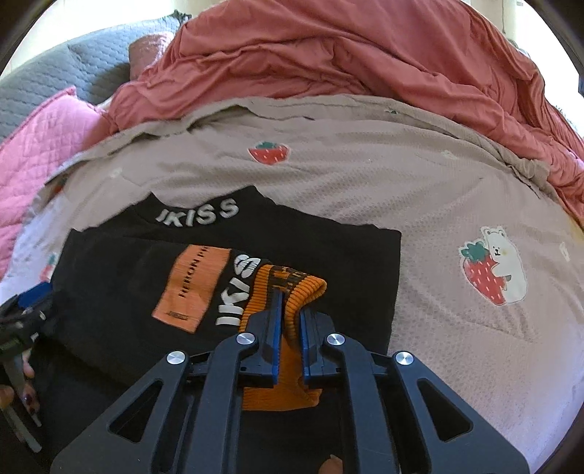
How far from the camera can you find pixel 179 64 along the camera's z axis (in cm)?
35.4

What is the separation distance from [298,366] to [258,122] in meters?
0.37

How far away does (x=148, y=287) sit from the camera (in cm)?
15.4

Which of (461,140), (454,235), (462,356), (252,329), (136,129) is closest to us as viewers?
(252,329)

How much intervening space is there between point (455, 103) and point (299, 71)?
314 mm

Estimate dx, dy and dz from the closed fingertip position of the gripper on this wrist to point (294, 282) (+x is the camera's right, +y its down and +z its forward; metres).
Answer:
(0.001, -0.015, -0.015)

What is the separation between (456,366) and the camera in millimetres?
108

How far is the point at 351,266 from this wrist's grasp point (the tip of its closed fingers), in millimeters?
54

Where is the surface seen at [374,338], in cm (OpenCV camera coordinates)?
(5.4, 6.3, 12.6)

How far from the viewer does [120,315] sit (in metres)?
0.13

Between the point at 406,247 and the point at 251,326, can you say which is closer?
the point at 251,326

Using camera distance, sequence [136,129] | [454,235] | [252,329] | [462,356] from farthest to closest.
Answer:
[136,129] → [454,235] → [462,356] → [252,329]

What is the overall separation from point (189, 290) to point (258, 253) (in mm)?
62

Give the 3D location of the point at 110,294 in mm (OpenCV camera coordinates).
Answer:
(-158, 49, 147)

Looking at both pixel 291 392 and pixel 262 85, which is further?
pixel 262 85

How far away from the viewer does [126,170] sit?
31.3cm

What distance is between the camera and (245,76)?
0.37 metres

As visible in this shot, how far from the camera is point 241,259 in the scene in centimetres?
15.9

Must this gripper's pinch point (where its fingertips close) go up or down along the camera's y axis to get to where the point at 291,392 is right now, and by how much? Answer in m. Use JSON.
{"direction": "down", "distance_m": 0.036}

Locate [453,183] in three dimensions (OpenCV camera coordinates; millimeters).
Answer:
(210, -73, 226)

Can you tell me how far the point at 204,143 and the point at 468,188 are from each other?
0.39 metres

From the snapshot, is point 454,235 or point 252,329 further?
point 454,235

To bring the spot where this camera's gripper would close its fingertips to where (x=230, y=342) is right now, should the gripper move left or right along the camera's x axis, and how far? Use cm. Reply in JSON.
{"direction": "left", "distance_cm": 2.2}

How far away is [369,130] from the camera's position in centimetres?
29.4

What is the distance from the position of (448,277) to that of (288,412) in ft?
0.53

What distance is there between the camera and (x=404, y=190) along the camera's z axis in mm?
222

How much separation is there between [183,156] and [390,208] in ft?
0.97
